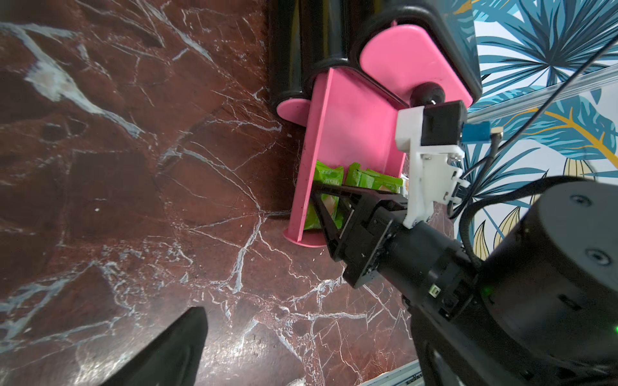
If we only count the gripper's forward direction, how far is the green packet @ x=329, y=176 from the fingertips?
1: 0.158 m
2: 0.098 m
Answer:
1
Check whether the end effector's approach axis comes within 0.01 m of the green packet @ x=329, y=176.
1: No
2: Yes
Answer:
1
